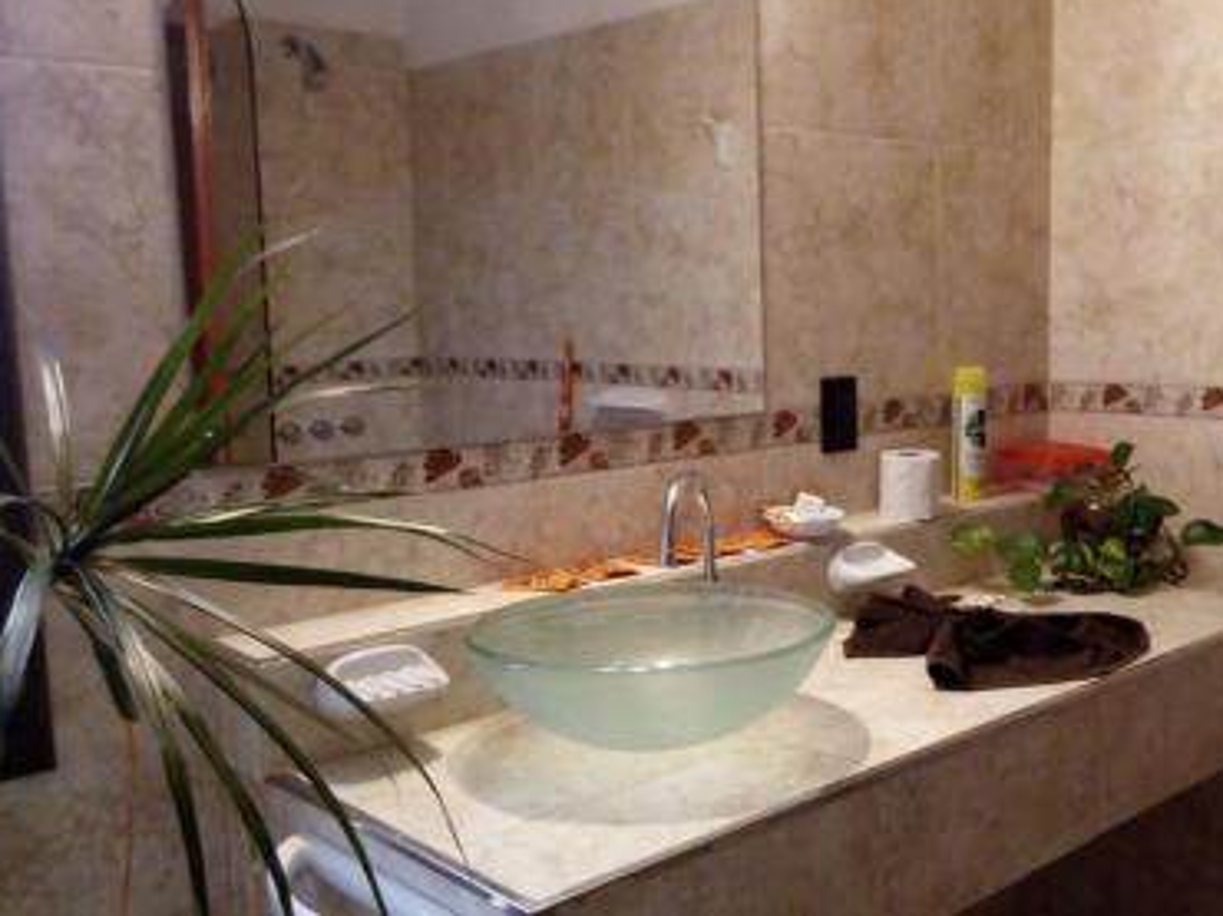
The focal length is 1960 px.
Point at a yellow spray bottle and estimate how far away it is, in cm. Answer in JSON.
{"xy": [970, 434], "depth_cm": 296.0}
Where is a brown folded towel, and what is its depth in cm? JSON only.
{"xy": [996, 643], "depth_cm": 249.4}
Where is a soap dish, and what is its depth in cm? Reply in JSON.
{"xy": [381, 679], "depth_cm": 219.6}
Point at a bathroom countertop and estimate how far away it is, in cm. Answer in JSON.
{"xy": [861, 762], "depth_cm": 216.4}
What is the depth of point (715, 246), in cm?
273.0
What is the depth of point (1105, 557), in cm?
287.7
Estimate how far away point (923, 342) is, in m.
3.008
